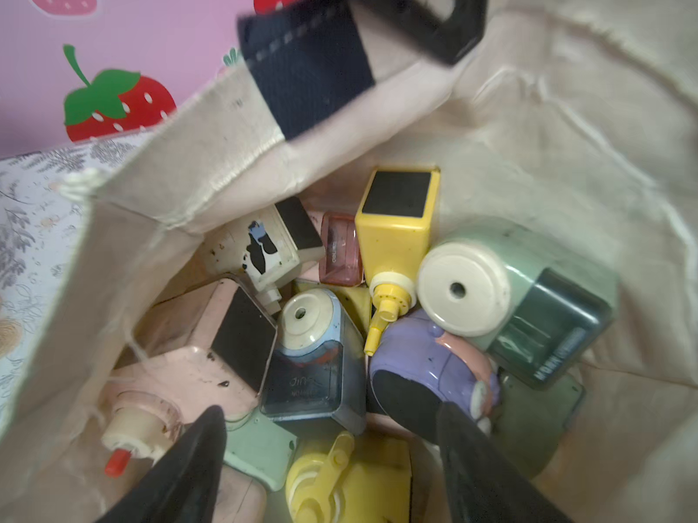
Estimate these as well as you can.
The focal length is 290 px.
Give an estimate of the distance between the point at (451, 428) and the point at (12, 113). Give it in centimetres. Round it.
Around 63 cm.
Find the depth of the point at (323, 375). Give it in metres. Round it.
Looks like 0.20 m.
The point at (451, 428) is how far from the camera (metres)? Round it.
0.09 m or so.
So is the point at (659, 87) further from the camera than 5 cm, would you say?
yes
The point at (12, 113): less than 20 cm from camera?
no
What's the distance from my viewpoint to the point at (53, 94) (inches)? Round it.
The point at (53, 94) sits about 15 in away.
